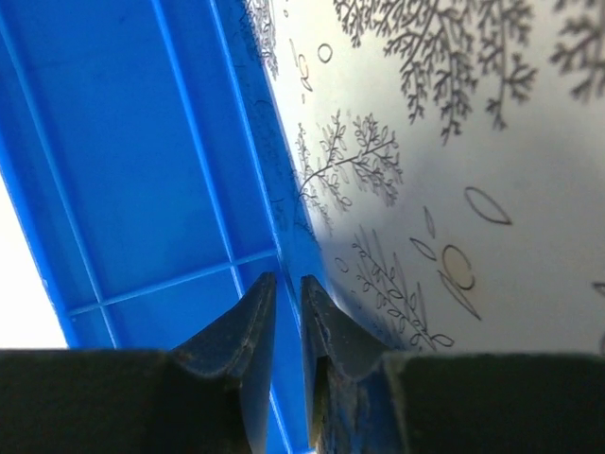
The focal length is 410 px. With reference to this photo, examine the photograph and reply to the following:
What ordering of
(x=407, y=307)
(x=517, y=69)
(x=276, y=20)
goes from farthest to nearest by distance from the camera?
(x=276, y=20)
(x=407, y=307)
(x=517, y=69)

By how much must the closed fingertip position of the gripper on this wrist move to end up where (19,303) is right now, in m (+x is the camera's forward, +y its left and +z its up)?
(0.425, 0.406, -0.091)

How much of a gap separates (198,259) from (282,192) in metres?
0.038

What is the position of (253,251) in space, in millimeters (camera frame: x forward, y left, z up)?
(150, 18, -9)

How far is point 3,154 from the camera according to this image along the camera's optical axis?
0.128m

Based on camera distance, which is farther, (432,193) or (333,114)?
(333,114)

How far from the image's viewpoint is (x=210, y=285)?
5.83 inches

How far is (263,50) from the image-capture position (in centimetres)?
13.5

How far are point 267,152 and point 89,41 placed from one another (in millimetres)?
68

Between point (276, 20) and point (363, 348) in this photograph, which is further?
point (276, 20)

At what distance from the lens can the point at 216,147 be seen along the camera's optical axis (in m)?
0.143

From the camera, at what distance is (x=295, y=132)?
13.0 centimetres

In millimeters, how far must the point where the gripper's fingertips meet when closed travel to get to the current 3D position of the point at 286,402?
50

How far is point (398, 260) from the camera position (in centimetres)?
8.4

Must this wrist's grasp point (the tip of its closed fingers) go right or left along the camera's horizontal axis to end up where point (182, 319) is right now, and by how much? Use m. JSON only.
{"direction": "left", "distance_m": 0.038}

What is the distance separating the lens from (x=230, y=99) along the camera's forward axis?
0.142 meters

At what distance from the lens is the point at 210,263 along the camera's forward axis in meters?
0.147

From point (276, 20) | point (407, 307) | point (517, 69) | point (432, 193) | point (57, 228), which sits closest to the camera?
point (517, 69)

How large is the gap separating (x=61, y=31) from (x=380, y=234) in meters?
0.120

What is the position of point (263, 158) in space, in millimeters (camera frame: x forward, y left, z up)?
(145, 14, 24)

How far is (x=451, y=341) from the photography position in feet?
0.240

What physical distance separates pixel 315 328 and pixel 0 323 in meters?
0.661

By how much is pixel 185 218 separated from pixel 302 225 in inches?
1.65

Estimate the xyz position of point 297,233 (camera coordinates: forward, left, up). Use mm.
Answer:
(150, 2, -2)

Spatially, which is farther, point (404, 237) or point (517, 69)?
point (404, 237)

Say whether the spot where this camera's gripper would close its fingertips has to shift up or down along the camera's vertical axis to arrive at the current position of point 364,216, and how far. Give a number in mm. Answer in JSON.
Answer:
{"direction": "up", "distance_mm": 23}

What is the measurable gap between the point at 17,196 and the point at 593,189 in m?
0.152
